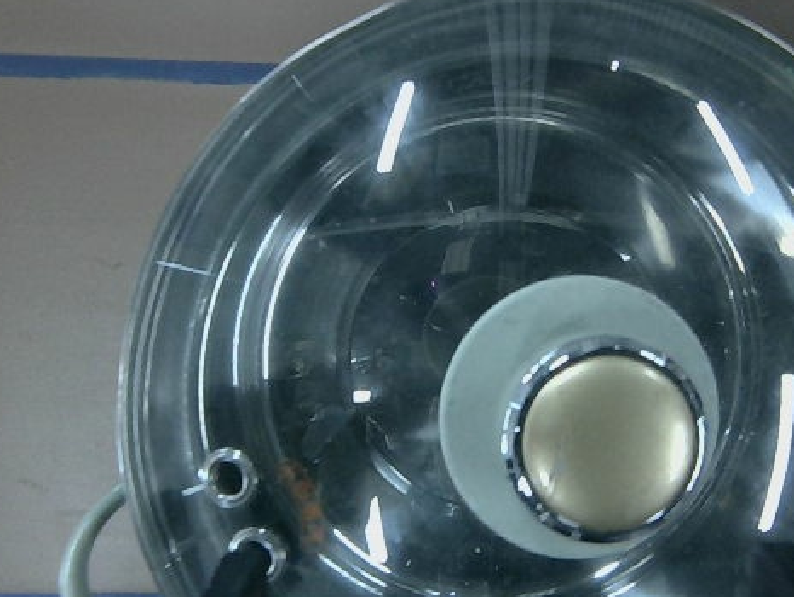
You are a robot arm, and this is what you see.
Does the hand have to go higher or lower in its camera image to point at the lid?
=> up
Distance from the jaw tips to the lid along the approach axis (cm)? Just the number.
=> 2.1
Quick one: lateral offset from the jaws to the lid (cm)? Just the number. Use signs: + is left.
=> -1.0
